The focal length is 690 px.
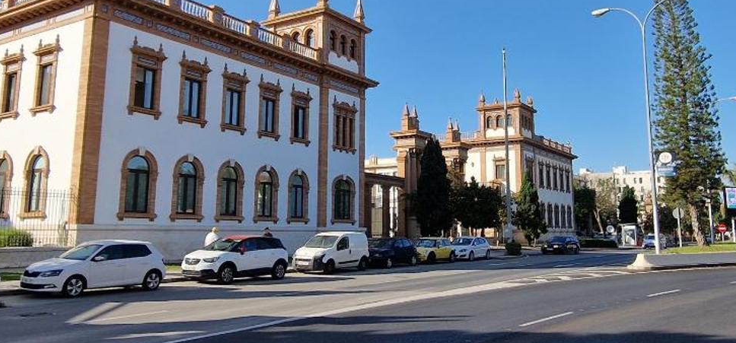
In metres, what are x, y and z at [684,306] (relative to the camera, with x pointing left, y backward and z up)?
(-6.49, -14.29, -2.75)

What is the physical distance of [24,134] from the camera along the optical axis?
3005 cm

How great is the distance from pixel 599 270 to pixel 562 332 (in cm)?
1659

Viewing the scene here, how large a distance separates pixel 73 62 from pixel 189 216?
8.10 meters

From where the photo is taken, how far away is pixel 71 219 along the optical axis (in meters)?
26.8

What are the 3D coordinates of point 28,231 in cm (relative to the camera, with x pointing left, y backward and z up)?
(1310, -2748, -226)

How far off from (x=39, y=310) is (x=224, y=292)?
5.15 metres

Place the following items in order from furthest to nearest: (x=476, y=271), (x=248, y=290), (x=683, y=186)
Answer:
(x=683, y=186) > (x=476, y=271) > (x=248, y=290)

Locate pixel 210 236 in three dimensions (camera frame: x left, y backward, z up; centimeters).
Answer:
(650, -2920, -261)

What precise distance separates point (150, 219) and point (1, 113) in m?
8.67

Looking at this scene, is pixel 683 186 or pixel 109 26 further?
pixel 683 186

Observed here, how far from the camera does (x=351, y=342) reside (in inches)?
399

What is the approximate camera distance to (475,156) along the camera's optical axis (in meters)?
72.4

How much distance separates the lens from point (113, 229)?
28.1 metres

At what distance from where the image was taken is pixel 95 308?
15468mm

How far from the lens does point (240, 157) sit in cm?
3411

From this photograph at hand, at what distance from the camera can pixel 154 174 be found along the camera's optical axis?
2988cm

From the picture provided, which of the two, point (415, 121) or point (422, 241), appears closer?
point (422, 241)

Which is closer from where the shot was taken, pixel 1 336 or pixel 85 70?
pixel 1 336

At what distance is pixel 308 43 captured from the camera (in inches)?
1608

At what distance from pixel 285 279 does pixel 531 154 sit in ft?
169

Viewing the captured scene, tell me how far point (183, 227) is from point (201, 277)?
847 cm

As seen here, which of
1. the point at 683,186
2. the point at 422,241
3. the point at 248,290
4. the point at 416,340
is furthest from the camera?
the point at 683,186
